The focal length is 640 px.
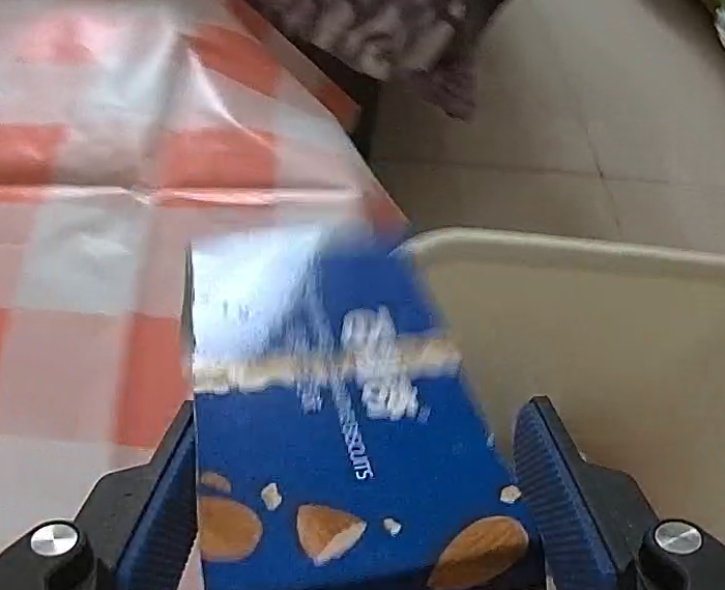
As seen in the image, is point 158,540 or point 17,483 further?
point 17,483

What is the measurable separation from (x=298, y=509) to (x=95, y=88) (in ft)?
0.983

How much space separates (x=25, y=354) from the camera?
23.1cm

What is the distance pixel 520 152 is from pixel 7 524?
64.4 centimetres

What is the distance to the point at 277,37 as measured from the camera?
1.494ft

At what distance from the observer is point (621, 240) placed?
0.648 m

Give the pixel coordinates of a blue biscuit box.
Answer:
(308, 318)

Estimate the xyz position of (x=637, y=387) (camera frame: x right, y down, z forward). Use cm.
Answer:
(17.0, 5.9, 36.9)

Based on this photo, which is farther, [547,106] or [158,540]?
[547,106]

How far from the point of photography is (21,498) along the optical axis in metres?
0.200

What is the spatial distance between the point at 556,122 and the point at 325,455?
28.67 inches

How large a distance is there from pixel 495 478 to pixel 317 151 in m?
0.244

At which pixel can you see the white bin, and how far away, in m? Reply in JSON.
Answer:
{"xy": [691, 267], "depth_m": 0.292}

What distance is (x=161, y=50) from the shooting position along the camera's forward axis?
344mm

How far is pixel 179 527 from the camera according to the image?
92mm

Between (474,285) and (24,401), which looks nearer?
(24,401)

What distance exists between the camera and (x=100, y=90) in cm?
31.6

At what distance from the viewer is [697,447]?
345 millimetres

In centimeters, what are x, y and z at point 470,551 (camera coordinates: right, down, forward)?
(1.6, 3.8, 8.9)
